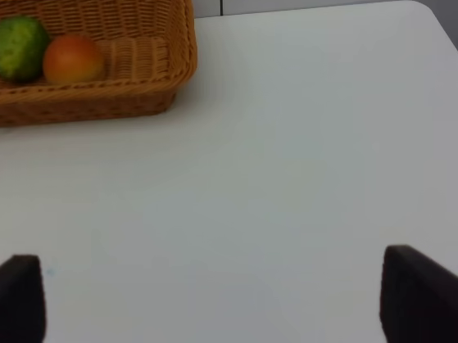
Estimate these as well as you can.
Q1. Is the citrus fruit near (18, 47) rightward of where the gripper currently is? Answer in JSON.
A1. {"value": false}

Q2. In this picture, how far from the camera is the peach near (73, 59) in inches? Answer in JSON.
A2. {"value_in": 19.8}

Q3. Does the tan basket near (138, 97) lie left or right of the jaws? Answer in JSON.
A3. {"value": "left"}

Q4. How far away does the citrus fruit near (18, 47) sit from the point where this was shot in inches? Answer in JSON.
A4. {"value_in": 19.9}

